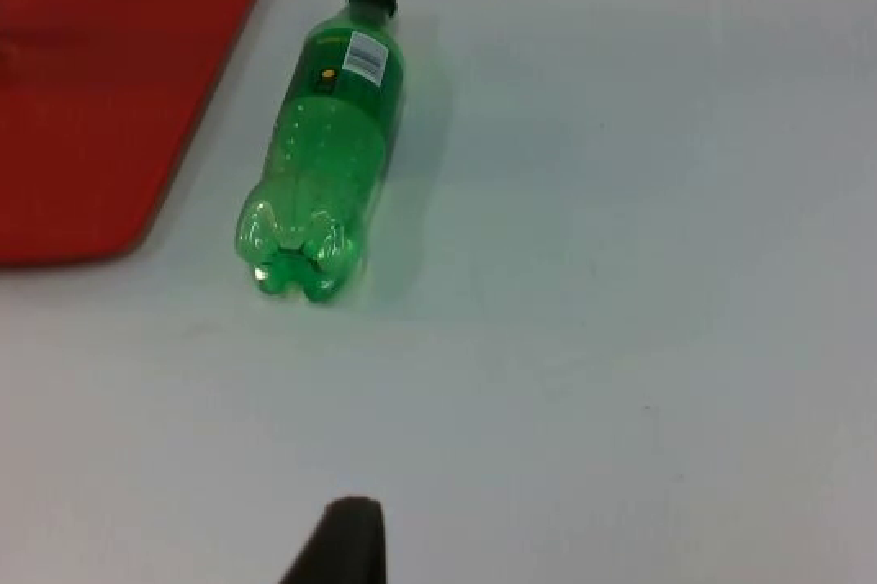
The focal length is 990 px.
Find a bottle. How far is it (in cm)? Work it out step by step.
Position in the image: (300, 231)
Opposite edges: (277, 121), (388, 150)
Apparent size = √((388 - 277)² + (150 - 121)²) = 115 px
True size ≈ 6.1 cm
Distance from the camera = focal length · true size / apparent size = 990 · 6.1 / 115 = 52.5 cm
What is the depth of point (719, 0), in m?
0.664
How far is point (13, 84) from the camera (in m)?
0.631
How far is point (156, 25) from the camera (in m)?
0.666
